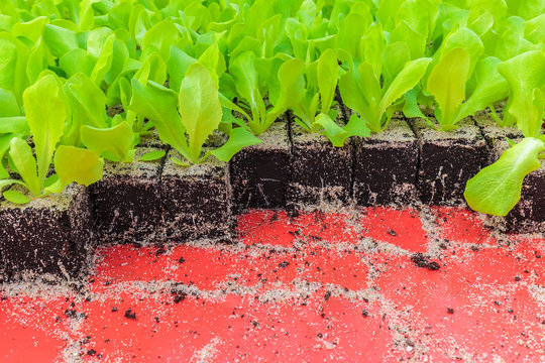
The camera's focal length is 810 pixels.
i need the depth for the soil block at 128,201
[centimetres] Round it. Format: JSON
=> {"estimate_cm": 46}
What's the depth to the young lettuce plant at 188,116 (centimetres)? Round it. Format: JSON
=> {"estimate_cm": 44}
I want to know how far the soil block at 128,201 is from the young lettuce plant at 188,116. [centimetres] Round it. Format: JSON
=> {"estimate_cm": 6}
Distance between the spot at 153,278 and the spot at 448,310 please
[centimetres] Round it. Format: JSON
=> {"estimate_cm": 16}
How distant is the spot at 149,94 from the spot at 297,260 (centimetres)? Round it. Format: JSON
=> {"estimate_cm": 12}
